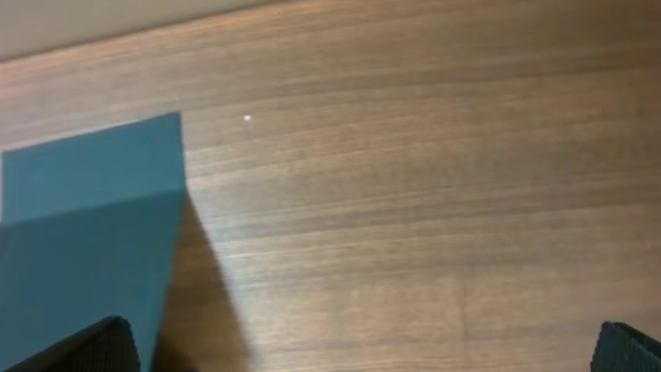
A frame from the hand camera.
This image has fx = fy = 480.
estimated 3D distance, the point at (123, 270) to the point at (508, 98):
36.8 cm
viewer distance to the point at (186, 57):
49.0 cm
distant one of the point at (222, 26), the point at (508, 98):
the point at (222, 26)
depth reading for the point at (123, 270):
42.0 cm
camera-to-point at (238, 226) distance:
44.5 cm
